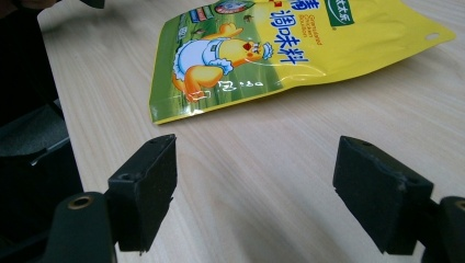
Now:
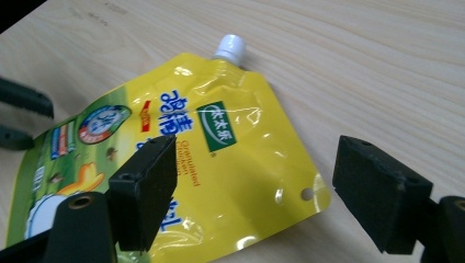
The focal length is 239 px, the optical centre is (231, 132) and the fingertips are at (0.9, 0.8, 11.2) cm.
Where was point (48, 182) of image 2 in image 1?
[193, 33]
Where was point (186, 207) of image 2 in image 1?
[311, 55]
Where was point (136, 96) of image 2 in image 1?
out of view
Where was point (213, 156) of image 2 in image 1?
[334, 29]
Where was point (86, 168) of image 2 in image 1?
[225, 25]
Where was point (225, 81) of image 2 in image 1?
out of view
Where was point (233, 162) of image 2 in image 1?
[350, 36]
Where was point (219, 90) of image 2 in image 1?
out of view
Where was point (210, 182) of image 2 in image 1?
[331, 44]
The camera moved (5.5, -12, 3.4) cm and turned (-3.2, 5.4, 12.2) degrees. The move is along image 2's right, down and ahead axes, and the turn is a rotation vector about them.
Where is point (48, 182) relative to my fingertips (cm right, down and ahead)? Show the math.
In image 1: (193, 33)
Lens distortion: small
With the camera's turn undone = (193, 33) rotated by (3.2, -5.4, -12.2) degrees = (146, 28)
Parallax in y = 28 − 182 = -154 px
Pixels from centre = 28 − 132 = -104 px
Depth = (focal length × move down − pixels from centre × move ahead) ÷ parallax = (239 × (-12) − (-104) × 3.4) ÷ (-154) = (-2868 − (-353.6)) ÷ (-154) = -2514.4 ÷ (-154) = 16.3 cm
Right of the camera ≈ -12.6 cm
Down from the camera ≈ 3.5 cm
From the fingertips = (right, down, depth) − fingertips = (-12.6, 3.5, 16.3) − (0.9, 0.8, 11.2) = (-13.5, 2.7, 5.1) cm
Between the fingers? no
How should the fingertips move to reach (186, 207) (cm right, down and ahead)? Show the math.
In image 1: (311, 55)
Lens distortion: small
With the camera's turn undone = (311, 55) rotated by (3.2, -5.4, -12.2) degrees = (269, 29)
Parallax in y = 29 − 207 = -178 px
Pixels from centre = 29 − 132 = -103 px
Depth = (focal length × move down − pixels from centre × move ahead) ÷ parallax = (239 × (-12) − (-103) × 3.4) ÷ (-178) = (-2868 − (-350.2)) ÷ (-178) = -2517.8 ÷ (-178) = 14.1 cm
Right of the camera = (x − centre x) × depth ÷ focal length = (186 − 231) × 14.1 ÷ 239 = -2.7 cm
Down from the camera = (y − centre y) × depth ÷ focal length = (207 − 132) × 14.1 ÷ 239 = 4.4 cm
From the fingertips = (right, down, depth) − fingertips = (-2.7, 4.4, 14.1) − (0.9, 0.8, 11.2) = (-3.6, 3.6, 2.9) cm
Between the fingers? no
